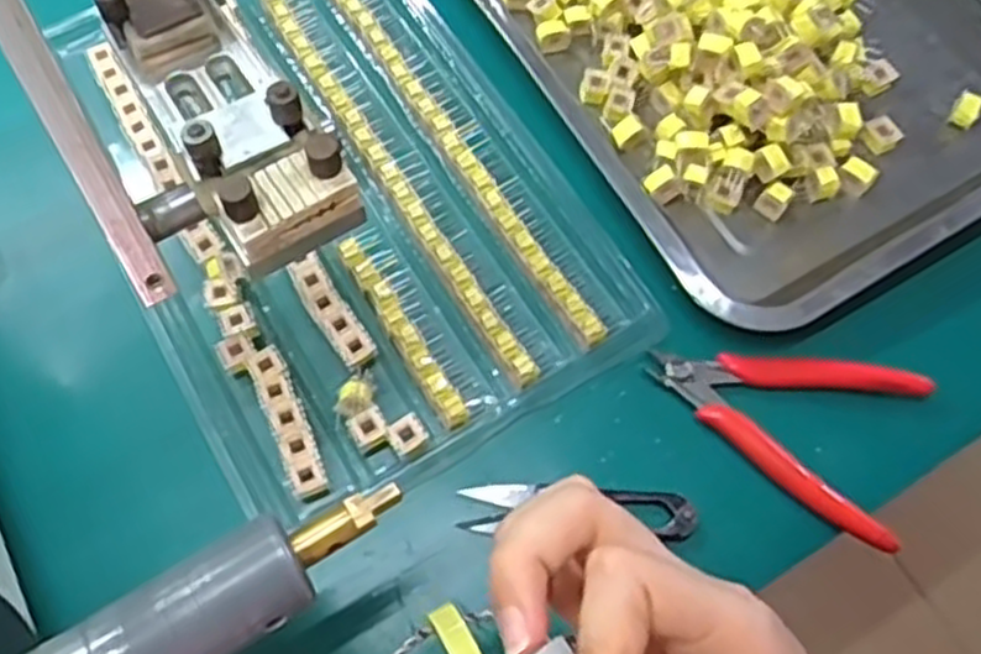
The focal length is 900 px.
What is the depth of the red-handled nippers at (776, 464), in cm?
41.4
